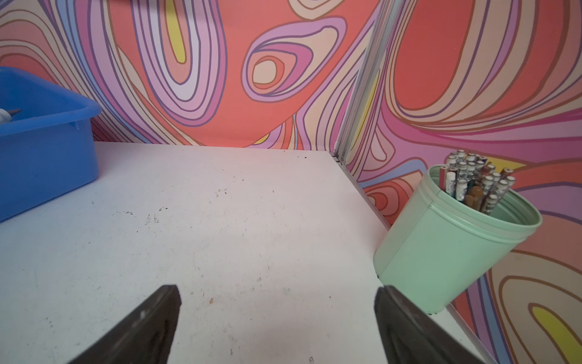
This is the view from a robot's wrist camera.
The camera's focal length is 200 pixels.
* **pixel (x=336, y=18) vs pixel (x=456, y=42) farther:** pixel (x=336, y=18)
* **camera depth of pixel (x=297, y=77):** 53.1 cm
* **dist pixel (x=433, y=55) to pixel (x=391, y=139):** 15.5 cm
* **pixel (x=433, y=55) z-depth:** 36.0 cm
* **camera-to-pixel (x=490, y=219) distance:** 18.4 cm
* **sensor-to-pixel (x=391, y=139) distance:** 45.5 cm
* **depth of pixel (x=114, y=334):** 6.6 cm
